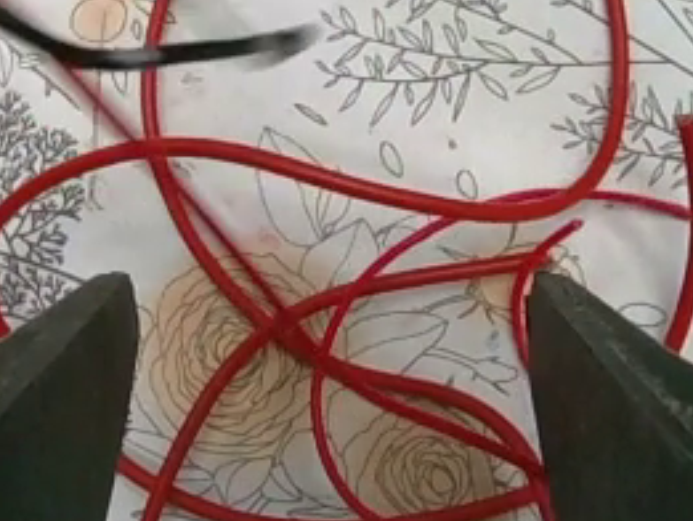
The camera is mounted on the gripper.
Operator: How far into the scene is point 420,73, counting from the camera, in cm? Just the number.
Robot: 20.3
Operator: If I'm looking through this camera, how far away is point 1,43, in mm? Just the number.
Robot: 222
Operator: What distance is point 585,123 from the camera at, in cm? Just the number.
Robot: 19.5
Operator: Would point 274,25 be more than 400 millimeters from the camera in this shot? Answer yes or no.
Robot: no
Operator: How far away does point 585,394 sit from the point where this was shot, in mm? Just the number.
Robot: 122
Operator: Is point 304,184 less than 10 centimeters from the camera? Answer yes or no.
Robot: no
